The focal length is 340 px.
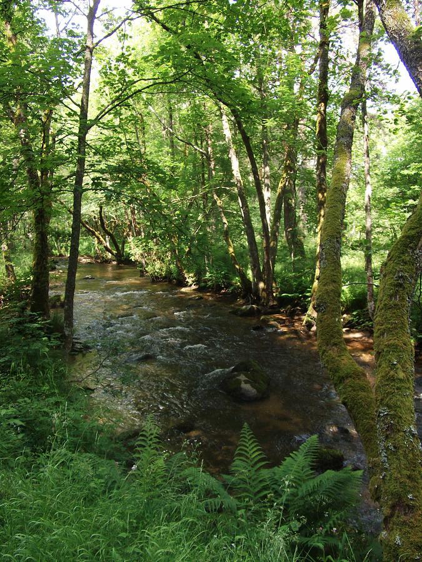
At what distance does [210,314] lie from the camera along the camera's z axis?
1455 cm

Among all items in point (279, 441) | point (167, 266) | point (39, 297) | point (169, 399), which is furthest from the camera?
point (167, 266)

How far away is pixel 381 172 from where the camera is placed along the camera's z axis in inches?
730

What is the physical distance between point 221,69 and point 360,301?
8816 mm

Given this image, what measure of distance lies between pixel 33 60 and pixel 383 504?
27.2ft

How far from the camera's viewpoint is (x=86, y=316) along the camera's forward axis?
13.7 m

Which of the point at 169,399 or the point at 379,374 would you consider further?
the point at 169,399

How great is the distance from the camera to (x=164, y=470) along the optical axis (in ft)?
13.9

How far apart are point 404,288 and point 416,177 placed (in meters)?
15.8

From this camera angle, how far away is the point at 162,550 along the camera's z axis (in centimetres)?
212

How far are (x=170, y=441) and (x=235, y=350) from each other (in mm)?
4912

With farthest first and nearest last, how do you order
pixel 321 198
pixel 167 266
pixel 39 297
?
pixel 167 266 > pixel 321 198 > pixel 39 297

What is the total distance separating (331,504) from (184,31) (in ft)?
29.9

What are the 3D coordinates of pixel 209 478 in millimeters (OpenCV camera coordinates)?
(-20, 2128, 3680)

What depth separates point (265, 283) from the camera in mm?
14922

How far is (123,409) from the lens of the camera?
22.9 feet

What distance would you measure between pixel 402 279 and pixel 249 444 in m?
2.65

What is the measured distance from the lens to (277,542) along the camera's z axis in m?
2.44

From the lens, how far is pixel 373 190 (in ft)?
64.5

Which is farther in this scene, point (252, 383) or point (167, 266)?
point (167, 266)

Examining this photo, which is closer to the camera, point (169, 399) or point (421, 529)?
point (421, 529)

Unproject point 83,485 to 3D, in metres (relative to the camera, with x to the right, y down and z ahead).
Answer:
(-1.16, 1.86, 3.09)

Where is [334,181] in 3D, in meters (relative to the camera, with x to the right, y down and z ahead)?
(1.34, -1.08, 3.68)
